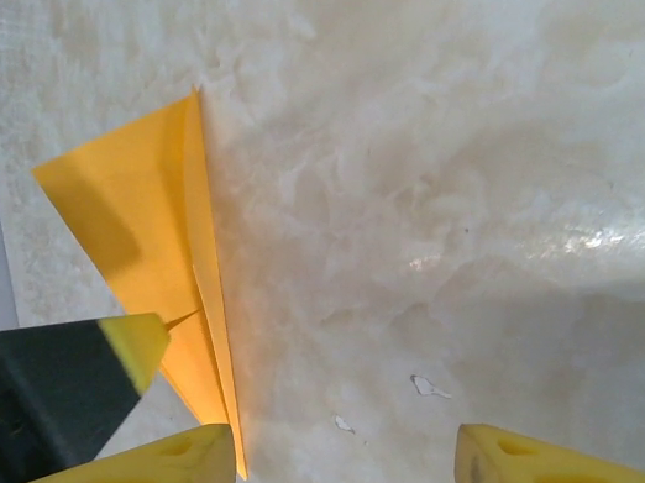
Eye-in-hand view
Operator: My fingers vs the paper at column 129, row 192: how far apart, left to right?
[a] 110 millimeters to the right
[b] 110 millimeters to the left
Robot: [b] 110 millimeters to the left
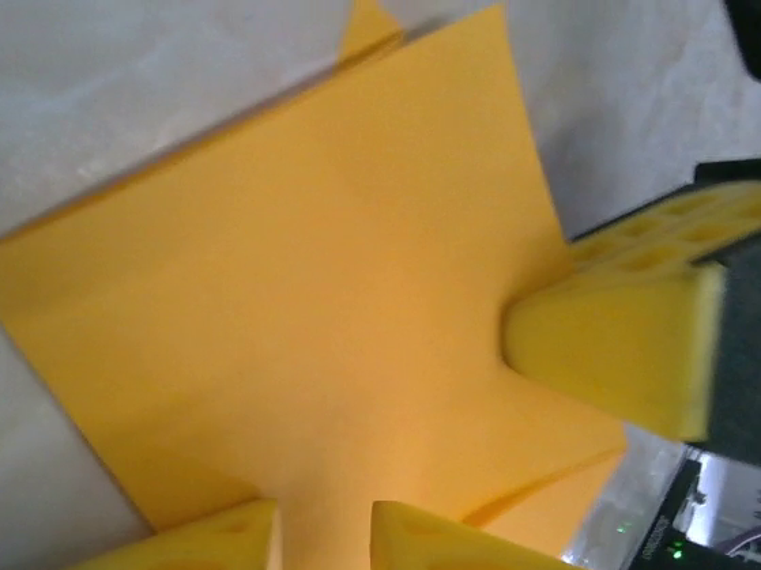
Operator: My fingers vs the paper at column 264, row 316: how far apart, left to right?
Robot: 10 millimeters to the left
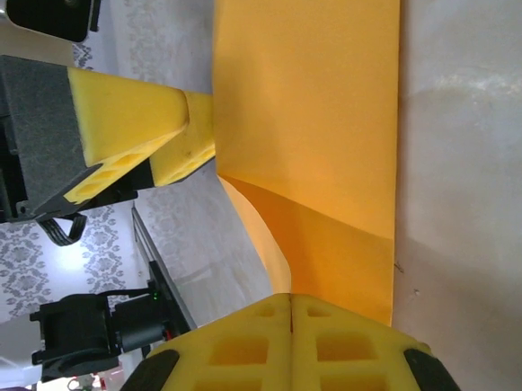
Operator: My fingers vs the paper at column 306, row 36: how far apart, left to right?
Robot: 6 millimeters to the right
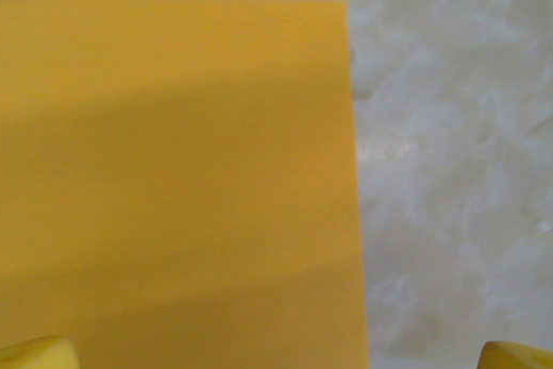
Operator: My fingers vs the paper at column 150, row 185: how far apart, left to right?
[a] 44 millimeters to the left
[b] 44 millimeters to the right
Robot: [a] 44 millimeters to the left
